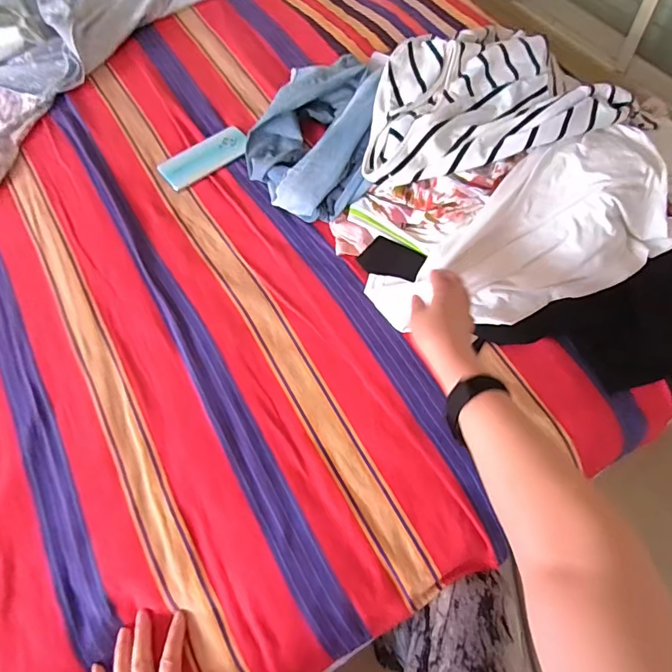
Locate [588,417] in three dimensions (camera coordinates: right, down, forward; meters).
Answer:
(0.320, 0.104, 0.553)

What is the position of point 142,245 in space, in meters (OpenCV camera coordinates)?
(-0.288, -0.133, 0.731)

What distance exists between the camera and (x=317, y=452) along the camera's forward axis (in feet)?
1.819

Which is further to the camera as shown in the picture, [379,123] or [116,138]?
[116,138]

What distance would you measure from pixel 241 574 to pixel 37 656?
0.216 m

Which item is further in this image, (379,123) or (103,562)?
(379,123)

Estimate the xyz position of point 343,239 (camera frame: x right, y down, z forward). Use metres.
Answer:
(0.014, -0.142, 0.702)

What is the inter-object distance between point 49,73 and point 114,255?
1.573 feet

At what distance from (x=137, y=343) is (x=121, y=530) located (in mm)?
241

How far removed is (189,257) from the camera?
71.4 cm

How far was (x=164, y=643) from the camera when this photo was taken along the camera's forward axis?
46.8 centimetres

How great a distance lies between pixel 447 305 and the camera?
0.500 m

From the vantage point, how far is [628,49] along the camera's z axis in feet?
4.396

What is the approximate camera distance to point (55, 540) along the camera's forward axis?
0.527m

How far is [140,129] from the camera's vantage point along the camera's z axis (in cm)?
86.3

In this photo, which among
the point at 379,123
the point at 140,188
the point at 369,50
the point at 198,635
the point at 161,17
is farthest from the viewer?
the point at 161,17

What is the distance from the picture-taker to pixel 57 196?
0.797 metres

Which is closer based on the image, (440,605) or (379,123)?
(440,605)

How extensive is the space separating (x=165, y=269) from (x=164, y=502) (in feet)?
1.113

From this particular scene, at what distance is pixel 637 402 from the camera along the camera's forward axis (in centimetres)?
57.2

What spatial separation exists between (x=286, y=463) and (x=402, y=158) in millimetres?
435

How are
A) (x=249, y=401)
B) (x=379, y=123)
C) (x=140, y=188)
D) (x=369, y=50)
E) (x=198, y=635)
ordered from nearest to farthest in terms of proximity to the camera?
1. (x=198, y=635)
2. (x=249, y=401)
3. (x=379, y=123)
4. (x=140, y=188)
5. (x=369, y=50)

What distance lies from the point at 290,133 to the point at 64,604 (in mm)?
729
